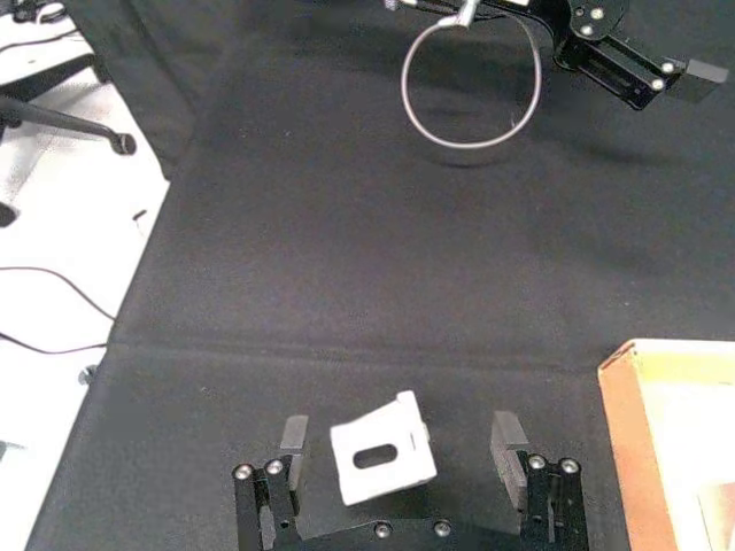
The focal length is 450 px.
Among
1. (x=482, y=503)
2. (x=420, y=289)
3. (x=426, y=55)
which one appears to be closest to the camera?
(x=482, y=503)

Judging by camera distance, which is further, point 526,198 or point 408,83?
point 408,83

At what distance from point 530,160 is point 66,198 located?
4.789 ft

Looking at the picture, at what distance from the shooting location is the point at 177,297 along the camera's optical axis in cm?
26.3

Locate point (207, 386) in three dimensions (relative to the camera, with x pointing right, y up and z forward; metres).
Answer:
(-0.084, -0.058, 0.237)

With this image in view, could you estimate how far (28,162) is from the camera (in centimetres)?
142.1

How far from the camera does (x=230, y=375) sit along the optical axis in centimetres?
24.0

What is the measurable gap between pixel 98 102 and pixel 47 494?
1.616 m

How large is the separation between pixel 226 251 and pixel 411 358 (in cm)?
13.0

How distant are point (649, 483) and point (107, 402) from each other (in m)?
0.257

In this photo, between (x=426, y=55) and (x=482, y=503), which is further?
(x=426, y=55)

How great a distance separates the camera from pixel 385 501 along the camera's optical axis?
209 millimetres

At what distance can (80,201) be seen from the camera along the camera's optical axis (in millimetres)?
1336

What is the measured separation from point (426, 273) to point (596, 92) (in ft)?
0.691

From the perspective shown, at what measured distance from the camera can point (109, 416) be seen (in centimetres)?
23.1

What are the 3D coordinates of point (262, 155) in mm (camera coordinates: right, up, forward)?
(-73, 85, 317)

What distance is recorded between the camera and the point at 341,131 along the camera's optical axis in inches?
12.87

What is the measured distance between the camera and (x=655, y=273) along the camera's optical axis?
0.871 ft

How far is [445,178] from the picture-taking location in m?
0.303

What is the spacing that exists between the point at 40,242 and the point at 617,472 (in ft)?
4.909

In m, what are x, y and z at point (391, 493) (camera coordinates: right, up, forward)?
(0.011, -0.101, 0.210)

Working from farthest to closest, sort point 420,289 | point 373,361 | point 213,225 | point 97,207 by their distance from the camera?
1. point 97,207
2. point 213,225
3. point 420,289
4. point 373,361

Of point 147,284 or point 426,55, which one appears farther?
point 426,55
